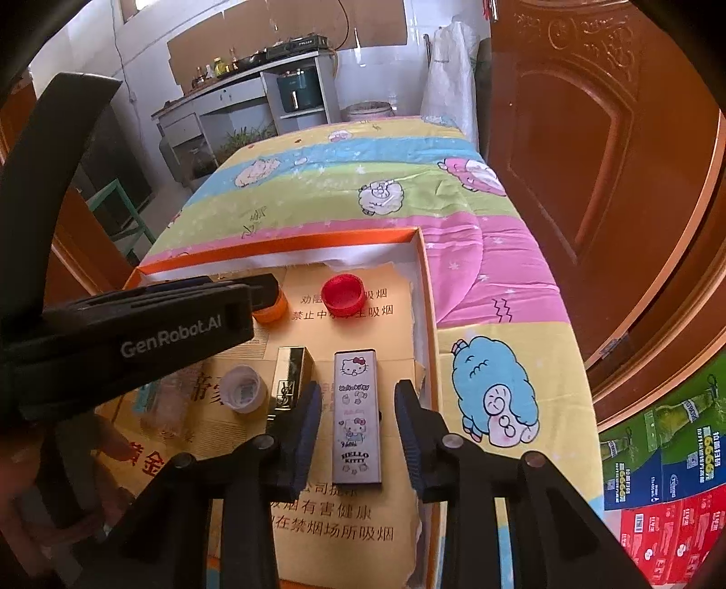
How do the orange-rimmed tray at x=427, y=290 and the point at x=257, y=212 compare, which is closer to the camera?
The orange-rimmed tray at x=427, y=290 sits closer.

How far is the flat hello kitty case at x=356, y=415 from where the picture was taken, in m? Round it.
Roughly 0.14m.

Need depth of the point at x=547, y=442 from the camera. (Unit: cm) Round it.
Close to 13cm.

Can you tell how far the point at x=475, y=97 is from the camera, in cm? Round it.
About 93cm from the camera.

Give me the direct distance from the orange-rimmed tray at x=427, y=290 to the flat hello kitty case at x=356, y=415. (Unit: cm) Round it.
Roughly 8cm in a straight line.

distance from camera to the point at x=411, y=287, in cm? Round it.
It's roughly 19cm from the lens.

